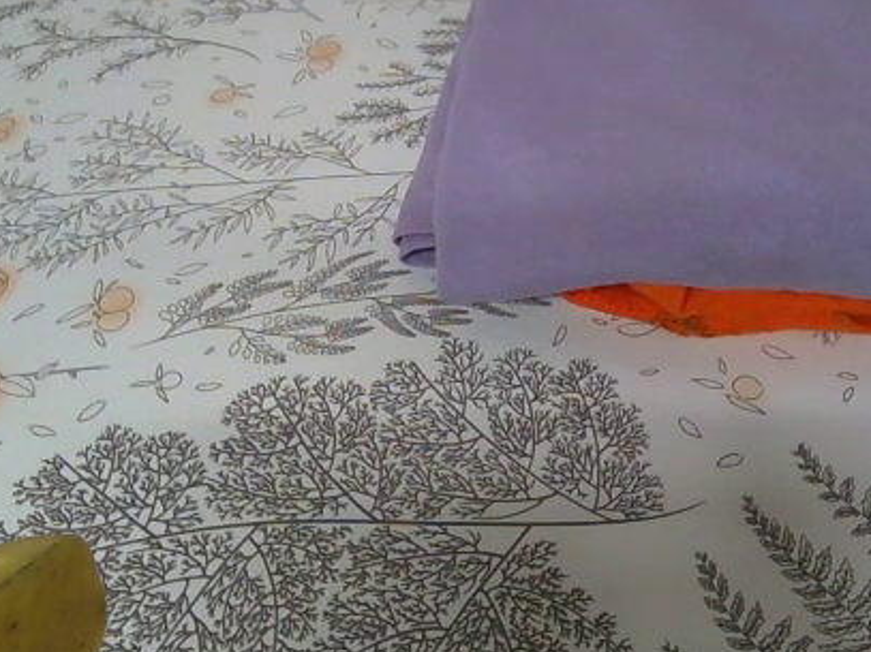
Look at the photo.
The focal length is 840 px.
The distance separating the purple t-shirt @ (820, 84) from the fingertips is 0.175 m.
